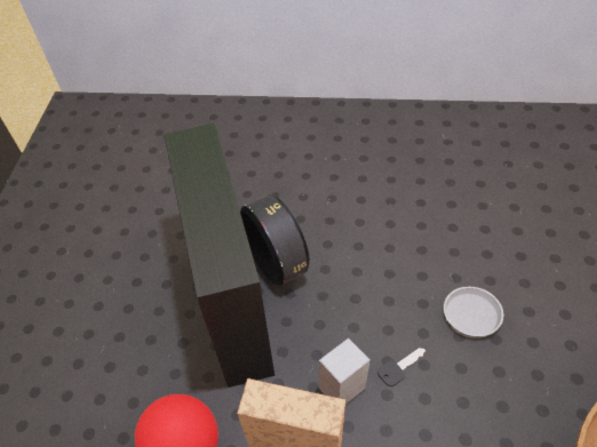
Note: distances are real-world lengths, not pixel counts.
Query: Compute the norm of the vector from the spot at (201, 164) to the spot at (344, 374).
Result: 20.3 cm
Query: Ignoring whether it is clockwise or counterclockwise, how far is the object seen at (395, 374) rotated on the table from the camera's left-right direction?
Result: 36 deg
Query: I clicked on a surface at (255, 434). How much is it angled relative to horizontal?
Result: 90 deg
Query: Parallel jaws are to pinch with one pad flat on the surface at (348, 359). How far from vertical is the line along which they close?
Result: 0 deg
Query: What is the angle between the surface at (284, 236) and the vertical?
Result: 54 deg
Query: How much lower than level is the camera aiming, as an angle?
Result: 51 deg
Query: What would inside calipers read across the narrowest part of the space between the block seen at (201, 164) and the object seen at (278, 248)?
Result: 0.4 cm
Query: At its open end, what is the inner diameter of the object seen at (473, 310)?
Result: 5.0 cm
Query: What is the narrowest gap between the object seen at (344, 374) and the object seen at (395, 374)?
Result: 1.7 cm
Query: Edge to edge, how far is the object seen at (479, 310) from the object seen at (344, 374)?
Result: 10.0 cm
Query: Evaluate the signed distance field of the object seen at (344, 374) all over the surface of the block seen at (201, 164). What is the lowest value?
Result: 4.2 cm
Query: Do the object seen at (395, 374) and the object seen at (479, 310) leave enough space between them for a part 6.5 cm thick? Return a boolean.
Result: false
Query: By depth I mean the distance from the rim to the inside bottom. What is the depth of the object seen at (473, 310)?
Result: 0.7 cm
